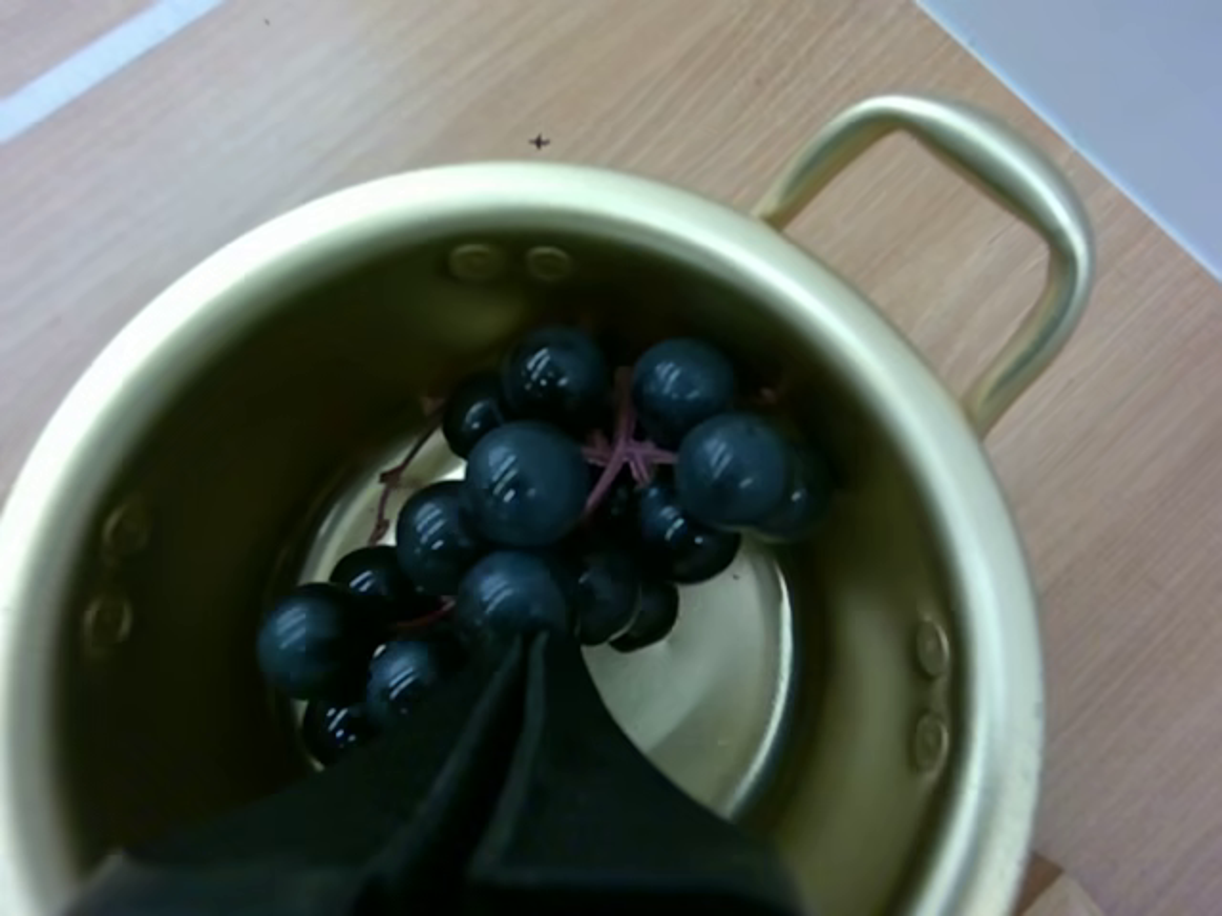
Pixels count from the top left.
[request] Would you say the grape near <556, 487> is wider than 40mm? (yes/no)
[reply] No
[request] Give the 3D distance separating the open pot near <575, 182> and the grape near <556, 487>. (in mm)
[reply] 52
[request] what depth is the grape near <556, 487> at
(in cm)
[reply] 11.9
